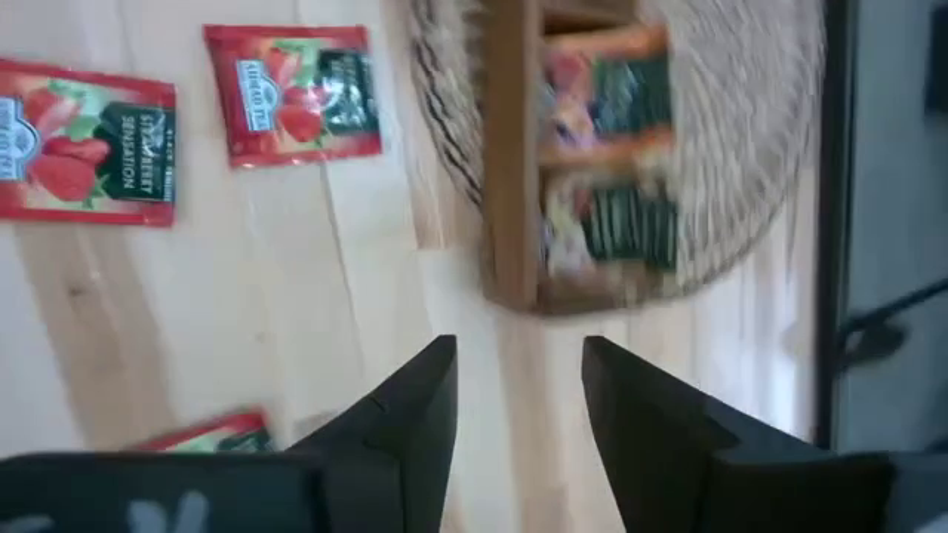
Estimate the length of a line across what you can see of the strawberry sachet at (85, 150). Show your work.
Physical size ~ 6.4 cm
Edge pixels: (82, 222), (90, 72)
Size in pixels = sqrt((90 - 82)**2 + (222 - 72)**2) = 150 px
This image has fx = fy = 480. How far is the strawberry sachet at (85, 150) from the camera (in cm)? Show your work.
Distance from the camera = focal length * physical size / size in pixels = 480 * 6.4 / 150 = 20.5 cm
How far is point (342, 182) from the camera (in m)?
0.257
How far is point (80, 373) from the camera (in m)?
0.217
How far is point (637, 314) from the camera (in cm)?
36.6
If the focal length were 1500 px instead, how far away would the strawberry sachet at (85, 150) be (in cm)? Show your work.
Distance from the camera = focal length * physical size / size in pixels = 1500 * 6.4 / 150 = 64.0 cm
